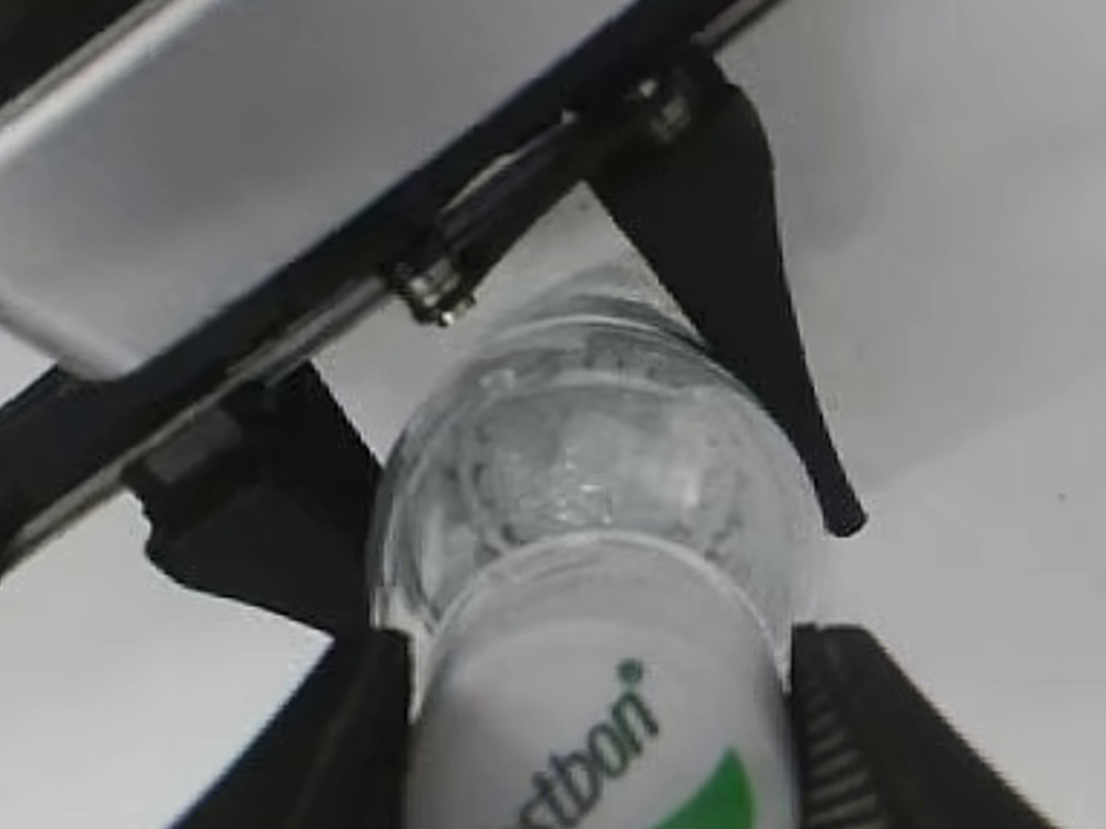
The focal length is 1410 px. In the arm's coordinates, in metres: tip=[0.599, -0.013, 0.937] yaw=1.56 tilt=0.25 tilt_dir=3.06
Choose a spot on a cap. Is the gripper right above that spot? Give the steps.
Cap: pixel (607, 795)
Spot straight below the gripper: (606, 738)
Offset right in the picture ≈ -0.001 m
Offset up in the picture ≈ 0.002 m
Picture right, in the arm's axes = (cos(yaw), sin(yaw)) = (cos(1.56), sin(1.56)) = (0.011, 1.000)
Picture up, in the arm's axes = (-sin(yaw), cos(yaw)) = (-1.000, 0.011)
Move = offset right × picture right + offset up × picture up = -0.001 × (0.011, 1.000) + 0.002 × (-1.000, 0.011) = (-0.002, -0.001) m
New position = tip + move = (0.599, -0.013) + (-0.002, -0.001) = (0.597, -0.014) m
Length of the move = √((-0.002)² + (-0.001)²) = 0.002 m
Lined up (within 0.02 m)? 0.002 < 0.02, so yes
